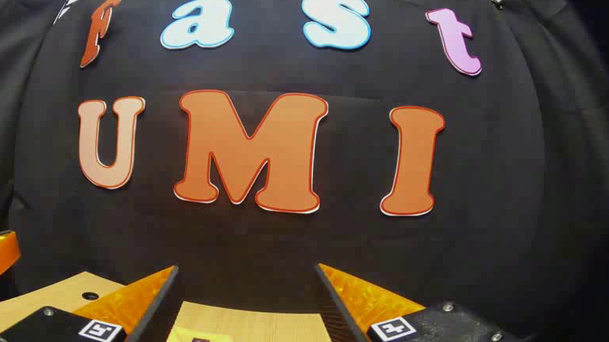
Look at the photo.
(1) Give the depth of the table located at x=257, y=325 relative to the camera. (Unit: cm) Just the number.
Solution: 53.0
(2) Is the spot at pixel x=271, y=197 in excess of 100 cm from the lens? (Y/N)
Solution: N
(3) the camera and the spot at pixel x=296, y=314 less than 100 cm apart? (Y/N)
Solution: Y
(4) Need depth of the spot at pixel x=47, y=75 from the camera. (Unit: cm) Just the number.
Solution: 42.1
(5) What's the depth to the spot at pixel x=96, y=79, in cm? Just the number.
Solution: 50.8
